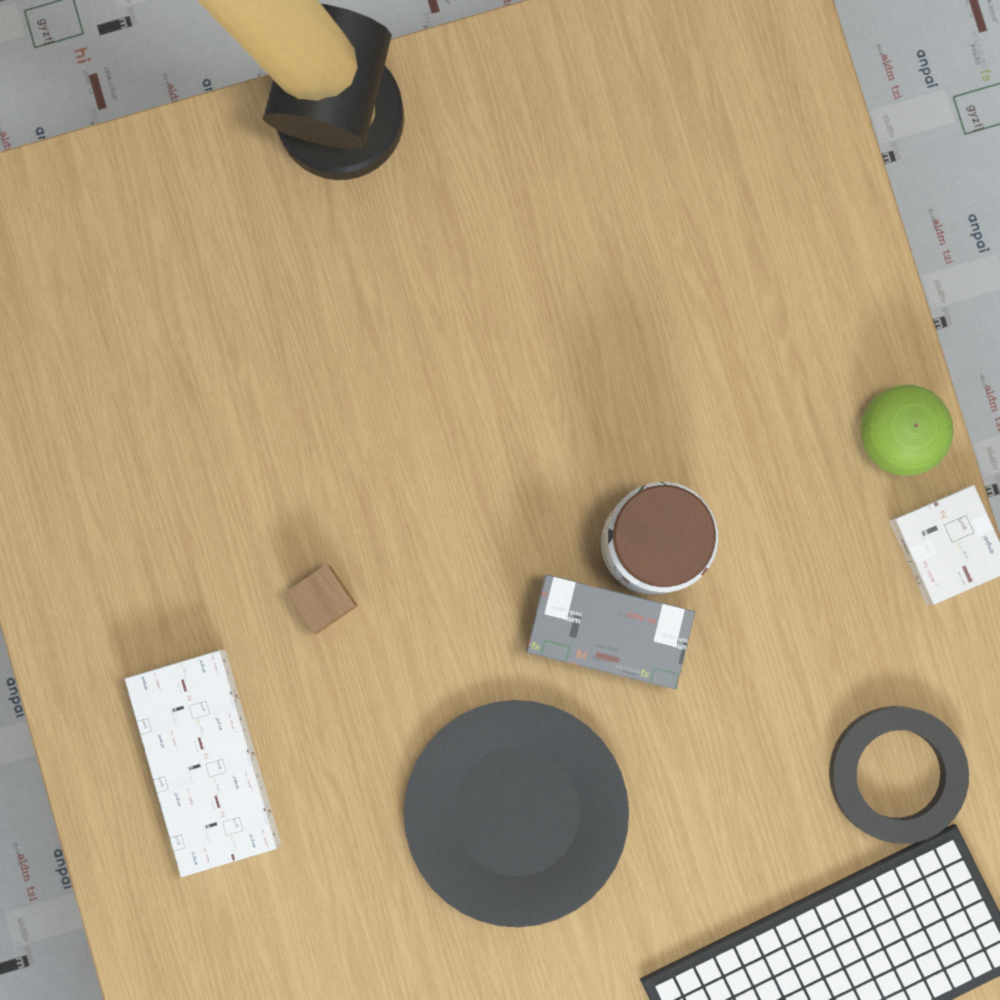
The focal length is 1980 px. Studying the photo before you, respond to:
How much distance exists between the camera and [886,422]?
166.1cm

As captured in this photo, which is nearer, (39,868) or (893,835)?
(893,835)

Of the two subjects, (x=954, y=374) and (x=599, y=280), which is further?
(x=954, y=374)

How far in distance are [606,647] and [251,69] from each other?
1345mm

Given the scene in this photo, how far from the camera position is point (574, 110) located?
1.75 metres

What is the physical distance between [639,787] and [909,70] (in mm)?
1369

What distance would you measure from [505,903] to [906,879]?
1.121 ft

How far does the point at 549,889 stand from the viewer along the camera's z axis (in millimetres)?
1691

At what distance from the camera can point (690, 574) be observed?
1.58m

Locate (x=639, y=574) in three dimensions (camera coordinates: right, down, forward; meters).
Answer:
(0.111, 0.060, 1.583)

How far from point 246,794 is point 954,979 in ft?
2.03

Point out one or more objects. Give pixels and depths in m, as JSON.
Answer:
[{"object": "plate", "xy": [516, 813], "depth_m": 1.702}]

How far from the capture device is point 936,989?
1.68 m

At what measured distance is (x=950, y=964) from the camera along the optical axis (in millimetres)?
1683

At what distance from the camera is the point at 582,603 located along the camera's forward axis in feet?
5.40

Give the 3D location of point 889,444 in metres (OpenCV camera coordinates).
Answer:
(0.327, -0.047, 1.661)

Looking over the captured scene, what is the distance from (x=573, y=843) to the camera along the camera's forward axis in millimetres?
1700

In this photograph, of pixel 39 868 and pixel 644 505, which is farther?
pixel 39 868
